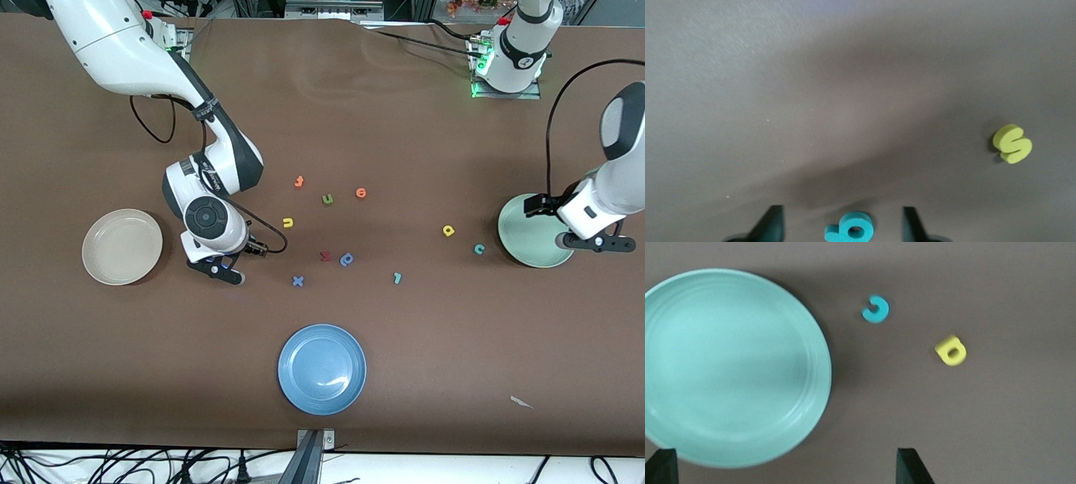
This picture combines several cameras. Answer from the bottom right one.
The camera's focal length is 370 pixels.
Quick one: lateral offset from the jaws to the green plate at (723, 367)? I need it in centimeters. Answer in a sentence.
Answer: The lateral shift required before the jaws line up with the green plate at (723, 367) is 7.5 centimeters to the left.
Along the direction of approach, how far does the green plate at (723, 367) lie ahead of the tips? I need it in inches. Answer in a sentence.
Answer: The remaining forward travel before the fingers are even with the green plate at (723, 367) is 7.6 inches.
